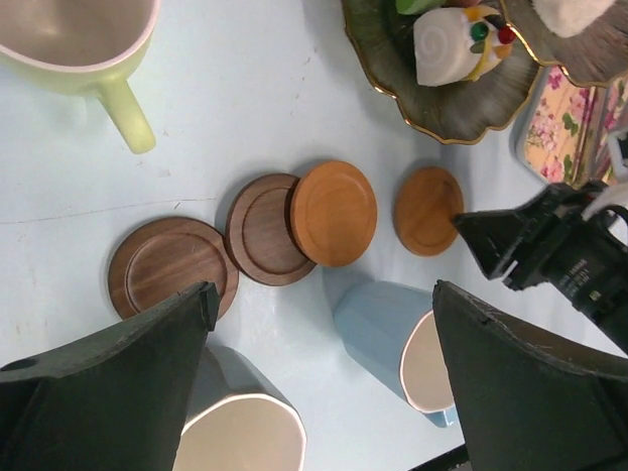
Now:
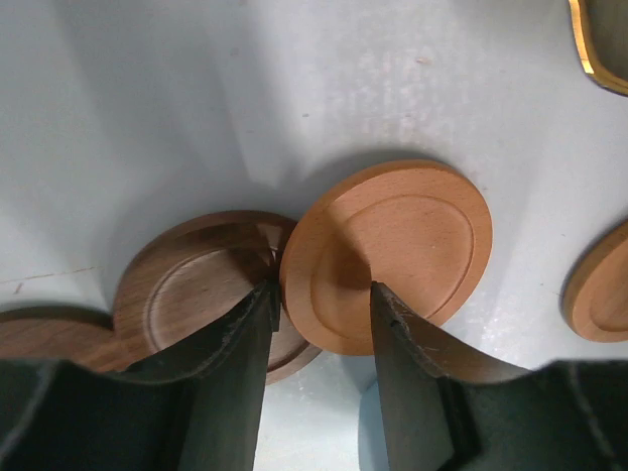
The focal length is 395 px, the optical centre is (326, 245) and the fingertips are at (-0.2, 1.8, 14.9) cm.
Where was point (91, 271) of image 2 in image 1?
[213, 200]
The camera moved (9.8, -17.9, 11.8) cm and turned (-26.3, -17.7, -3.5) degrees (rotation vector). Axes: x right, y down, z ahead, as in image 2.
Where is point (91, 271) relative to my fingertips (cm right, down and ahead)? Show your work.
Match in image 1: (213, 200)
Lens distortion: small
With the camera's turn undone = (213, 200) rotated by (26.3, 17.7, 3.5) degrees = (341, -9)
Disparity in y = -9 − 271 = -280 px
Pixels from centre = -9 − 245 = -254 px
Depth = (focal length × move down − pixels from centre × move ahead) ÷ disparity = (395 × (-17.9) − (-254) × 11.8) ÷ (-280) = (-7070.5 − (-2997.2)) ÷ (-280) = -4073.3 ÷ (-280) = 14.5 cm
Right of the camera = (x − centre x) × depth ÷ focal length = (91 − 326) × 14.5 ÷ 395 = -8.6 cm
Down from the camera = (y − centre y) × depth ÷ focal length = (271 − 245) × 14.5 ÷ 395 = 1.0 cm
Offset = (right, down, depth) − fingertips = (-8.6, 1.0, 14.5) − (-0.2, 1.8, 14.9) = (-8.4, -0.8, -0.4) cm
Would the fingertips close on that exact spot? no
